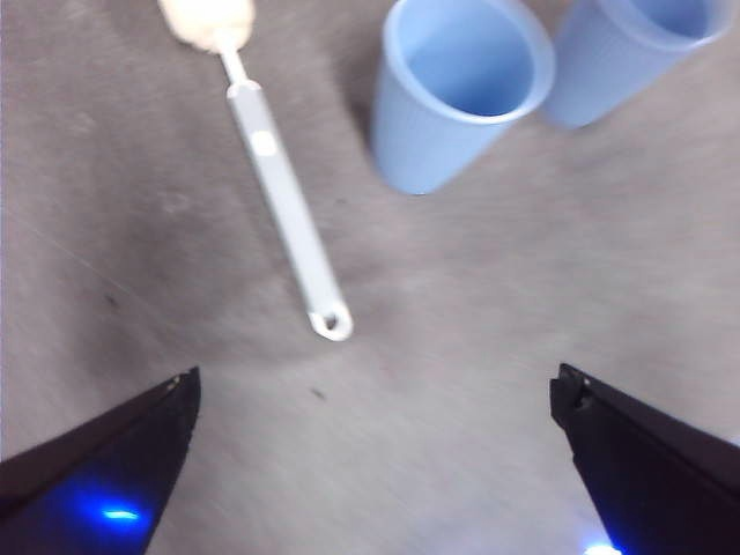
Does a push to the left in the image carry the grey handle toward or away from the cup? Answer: Away from
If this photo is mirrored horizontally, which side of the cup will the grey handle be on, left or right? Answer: Right
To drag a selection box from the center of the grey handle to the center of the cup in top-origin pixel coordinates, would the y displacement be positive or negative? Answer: Negative
